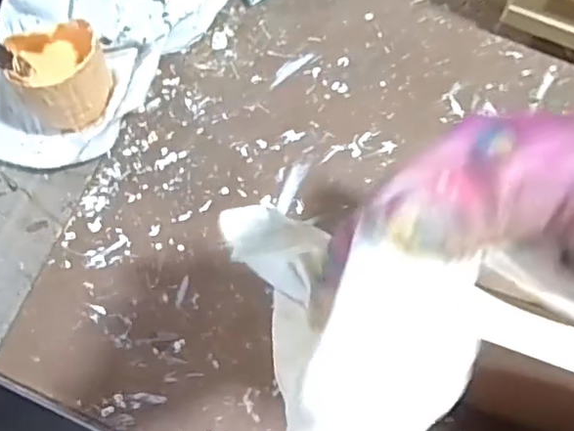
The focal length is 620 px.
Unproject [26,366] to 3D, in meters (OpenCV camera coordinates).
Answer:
(-0.157, 0.091, 0.358)

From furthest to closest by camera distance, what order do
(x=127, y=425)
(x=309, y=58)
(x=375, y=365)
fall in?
(x=309, y=58)
(x=127, y=425)
(x=375, y=365)

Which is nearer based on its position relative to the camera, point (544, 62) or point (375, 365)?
point (375, 365)

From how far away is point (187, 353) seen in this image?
1.218 ft

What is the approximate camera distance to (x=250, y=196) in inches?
16.08

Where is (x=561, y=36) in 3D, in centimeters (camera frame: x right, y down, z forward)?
(18.6, -12.3, 44.9)

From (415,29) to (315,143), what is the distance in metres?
0.120

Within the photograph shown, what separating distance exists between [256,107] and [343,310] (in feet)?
0.934

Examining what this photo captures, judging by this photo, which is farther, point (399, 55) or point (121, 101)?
point (399, 55)

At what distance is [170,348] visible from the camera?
0.370 m

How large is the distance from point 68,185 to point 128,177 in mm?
41

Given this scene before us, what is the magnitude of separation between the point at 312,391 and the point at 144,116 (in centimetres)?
30.6

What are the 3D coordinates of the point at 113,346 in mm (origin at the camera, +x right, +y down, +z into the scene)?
(-105, 80, 366)

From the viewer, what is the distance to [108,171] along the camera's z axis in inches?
15.92

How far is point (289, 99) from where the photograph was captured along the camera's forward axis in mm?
434

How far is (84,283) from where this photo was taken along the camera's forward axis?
376mm

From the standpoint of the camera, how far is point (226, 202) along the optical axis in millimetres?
405

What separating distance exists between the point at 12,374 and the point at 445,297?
0.283 metres

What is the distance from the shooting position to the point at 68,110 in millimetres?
373

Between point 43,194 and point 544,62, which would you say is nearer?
point 43,194

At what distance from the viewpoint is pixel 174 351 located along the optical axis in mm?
370

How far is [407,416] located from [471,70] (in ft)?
1.124

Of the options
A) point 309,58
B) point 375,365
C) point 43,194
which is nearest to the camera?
point 375,365
